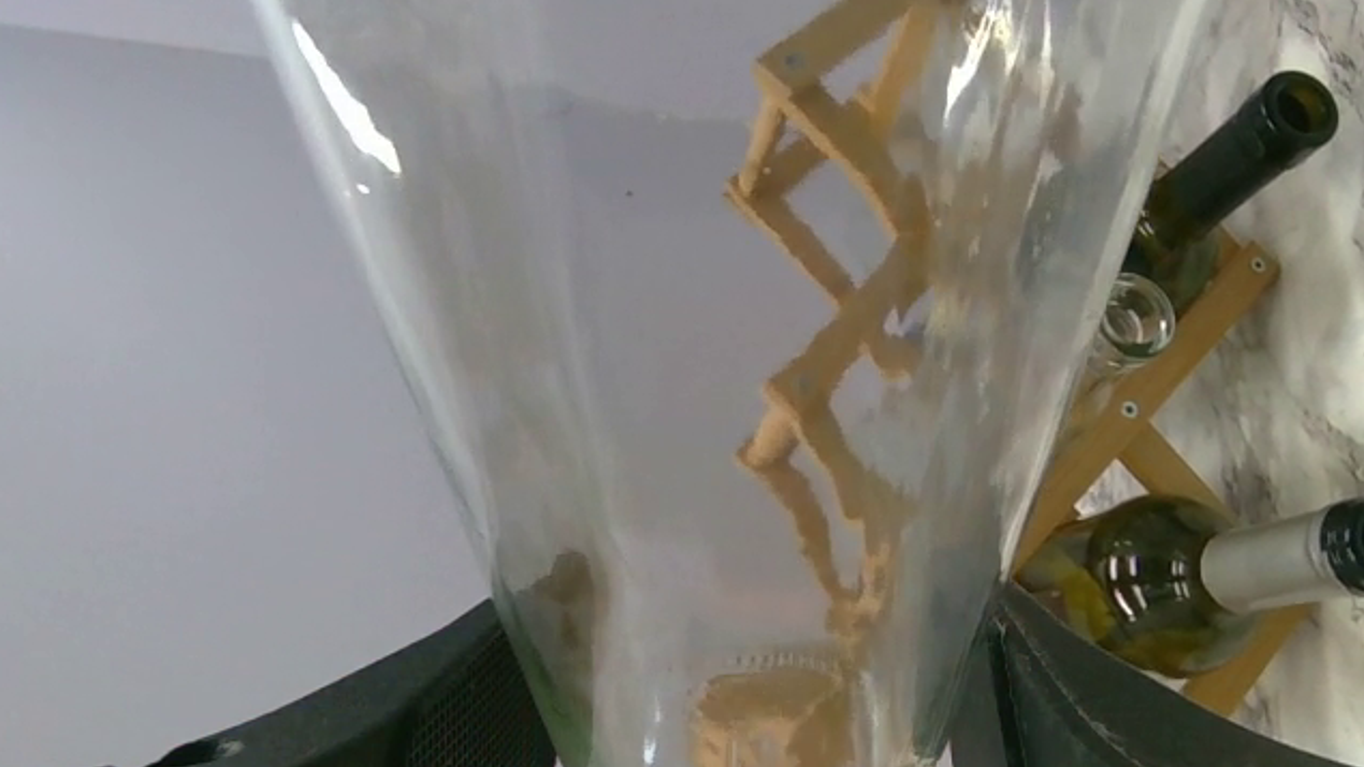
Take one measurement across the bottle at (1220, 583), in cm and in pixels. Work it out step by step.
Real size ≈ 5.7 cm
Edges: (1220, 663), (1221, 515)
Size in the image = √((1221 - 1220)² + (663 - 515)²) = 148 px
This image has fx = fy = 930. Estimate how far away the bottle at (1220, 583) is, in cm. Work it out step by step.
Depth = focal length · real size / size in the image = 930 · 5.7 / 148 = 35.8 cm
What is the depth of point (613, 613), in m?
0.095
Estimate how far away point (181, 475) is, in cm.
59.9
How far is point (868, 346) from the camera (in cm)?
7.8
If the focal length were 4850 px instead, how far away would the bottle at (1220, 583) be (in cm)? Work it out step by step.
Depth = focal length · real size / size in the image = 4850 · 5.7 / 148 = 186.8 cm
